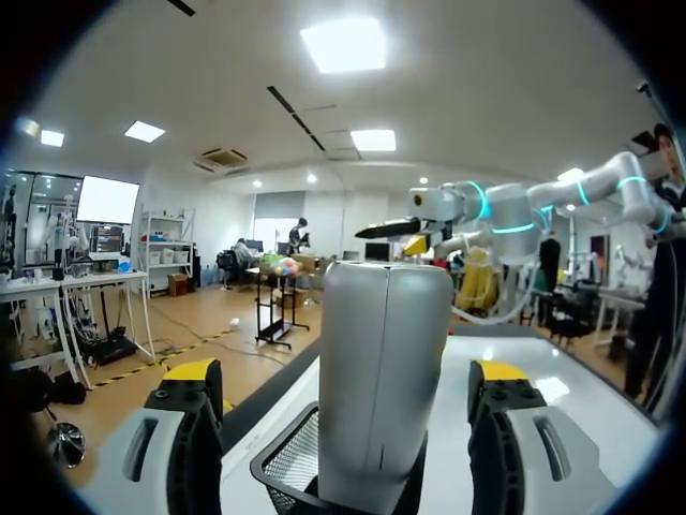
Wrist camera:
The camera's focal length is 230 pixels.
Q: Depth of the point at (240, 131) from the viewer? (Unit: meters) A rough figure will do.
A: It's roughly 2.6 metres from the lens.
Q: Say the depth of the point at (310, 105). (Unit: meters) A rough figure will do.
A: The depth is 2.1 metres.
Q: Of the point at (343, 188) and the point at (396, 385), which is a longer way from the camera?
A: The point at (343, 188), it's more distant.
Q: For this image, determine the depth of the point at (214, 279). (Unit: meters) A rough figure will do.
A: Maybe 4.6 metres.
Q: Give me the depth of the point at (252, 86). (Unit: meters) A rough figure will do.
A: 1.6 metres, roughly.
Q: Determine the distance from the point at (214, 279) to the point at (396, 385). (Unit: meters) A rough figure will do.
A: Around 5.5 metres.
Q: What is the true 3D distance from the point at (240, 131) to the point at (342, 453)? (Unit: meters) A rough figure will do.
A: About 3.5 metres apart.
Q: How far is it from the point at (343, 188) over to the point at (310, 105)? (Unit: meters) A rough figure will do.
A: ~2.7 metres
